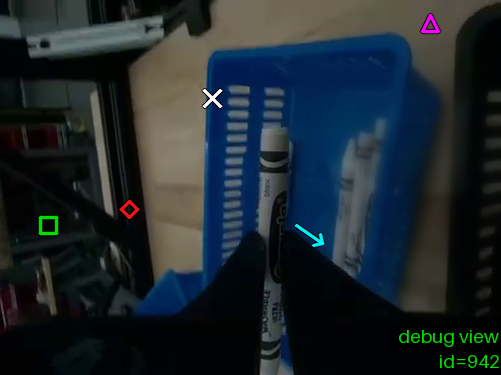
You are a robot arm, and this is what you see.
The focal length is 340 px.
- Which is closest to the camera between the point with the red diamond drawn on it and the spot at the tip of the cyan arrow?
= spot at the tip of the cyan arrow
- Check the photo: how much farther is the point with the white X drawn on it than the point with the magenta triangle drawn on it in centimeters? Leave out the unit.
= 4.1
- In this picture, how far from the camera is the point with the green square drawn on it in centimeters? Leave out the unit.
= 248.5
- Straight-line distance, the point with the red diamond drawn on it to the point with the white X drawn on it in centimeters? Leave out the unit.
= 28.3
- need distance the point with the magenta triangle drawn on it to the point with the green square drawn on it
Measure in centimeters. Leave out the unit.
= 285.4
